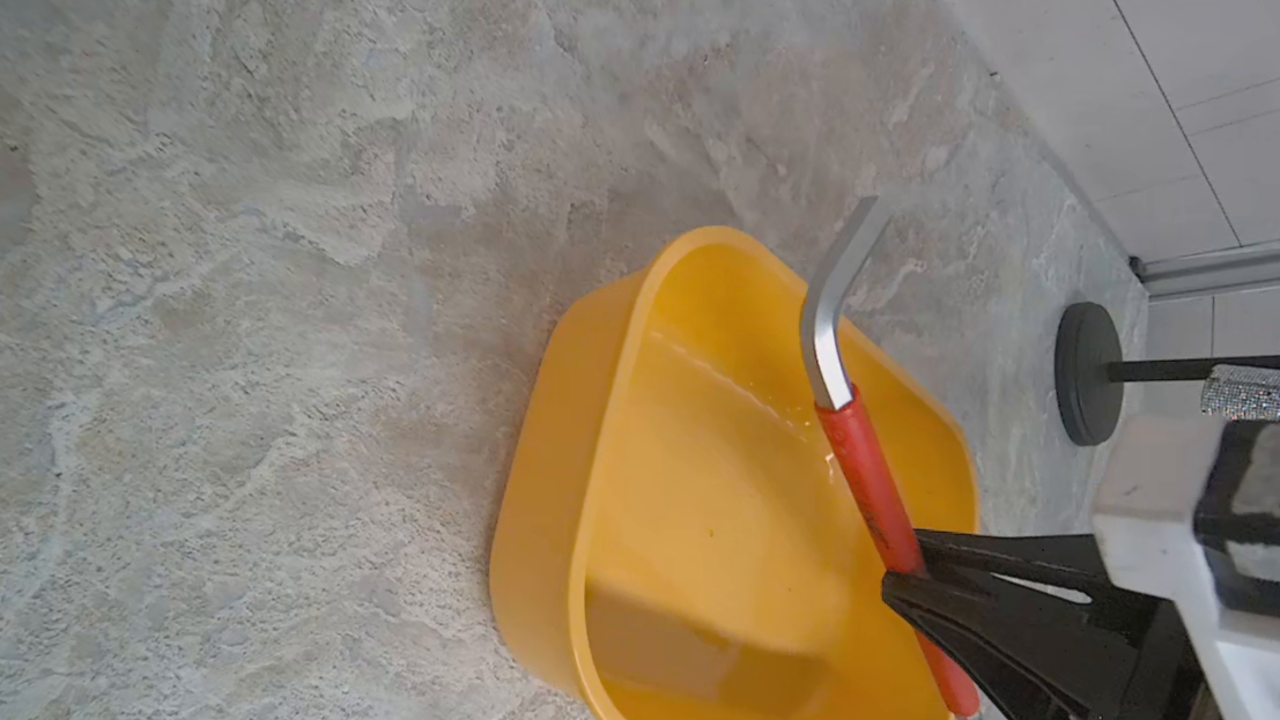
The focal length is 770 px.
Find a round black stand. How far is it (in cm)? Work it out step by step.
Position in the image: (1088, 346)
Edge pixels: (1089, 302), (1089, 445)
Span in pixels = 445 - 302 = 143 px
True span ≈ 10.9 cm
Depth = focal length × true span / span in pixels = 770 × 10.9 / 143 = 58.7 cm
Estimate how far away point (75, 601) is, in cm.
19.0
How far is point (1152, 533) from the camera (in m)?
0.181
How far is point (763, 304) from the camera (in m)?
0.290
